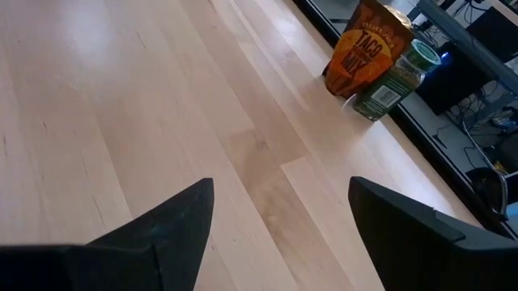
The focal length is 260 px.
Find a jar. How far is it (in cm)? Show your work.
Pixel: (400, 81)
Edges: (386, 72), (408, 94)
Span in the image = √((408 - 386)² + (94 - 72)²) = 31 px
Actual span ≈ 4.0 cm
Depth = focal length × actual span / span in the image = 260 × 4.0 / 31 = 33.5 cm
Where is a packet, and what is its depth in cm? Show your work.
Pixel: (376, 37)
Edges: (340, 38), (390, 66)
Span in the image = √((390 - 340)² + (66 - 38)²) = 57 px
Actual span ≈ 7.5 cm
Depth = focal length × actual span / span in the image = 260 × 7.5 / 57 = 34.2 cm
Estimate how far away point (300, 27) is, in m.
0.45
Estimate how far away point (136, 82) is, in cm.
25.8
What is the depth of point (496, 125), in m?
2.53
